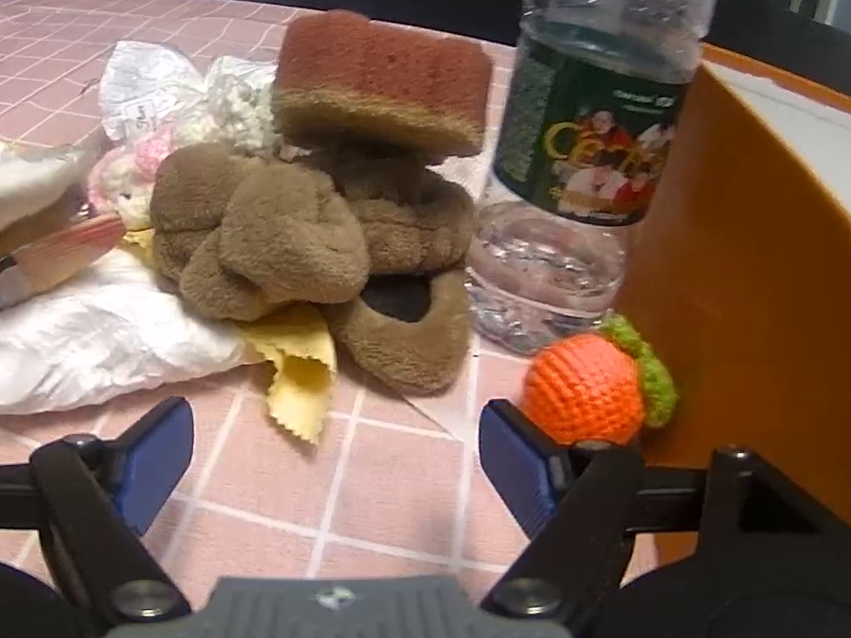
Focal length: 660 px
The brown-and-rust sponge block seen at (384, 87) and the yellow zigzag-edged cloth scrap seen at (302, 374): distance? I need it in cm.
9.1 cm
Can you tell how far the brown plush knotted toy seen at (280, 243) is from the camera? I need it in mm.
182 mm
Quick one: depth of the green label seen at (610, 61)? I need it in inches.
7.0 in
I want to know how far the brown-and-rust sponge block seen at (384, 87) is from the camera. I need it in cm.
19.3 cm
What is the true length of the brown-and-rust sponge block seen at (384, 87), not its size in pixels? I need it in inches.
2.7 in
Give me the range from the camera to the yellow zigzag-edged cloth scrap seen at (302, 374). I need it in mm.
198 mm
